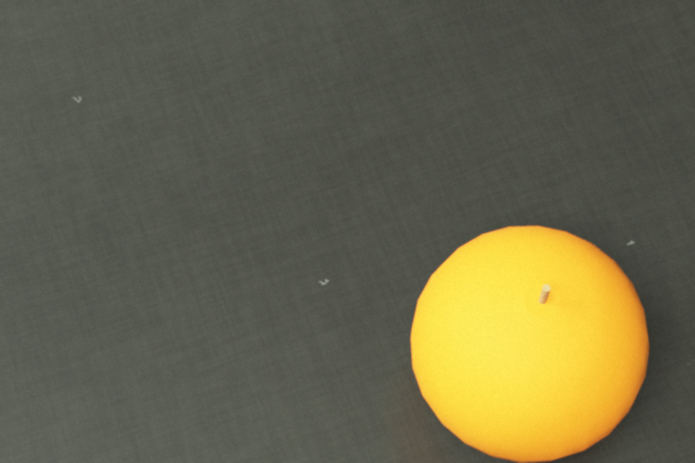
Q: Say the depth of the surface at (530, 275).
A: That's 50.1 centimeters.
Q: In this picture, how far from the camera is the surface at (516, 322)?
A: Around 49.4 centimeters.
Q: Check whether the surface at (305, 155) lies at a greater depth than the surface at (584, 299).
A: Yes
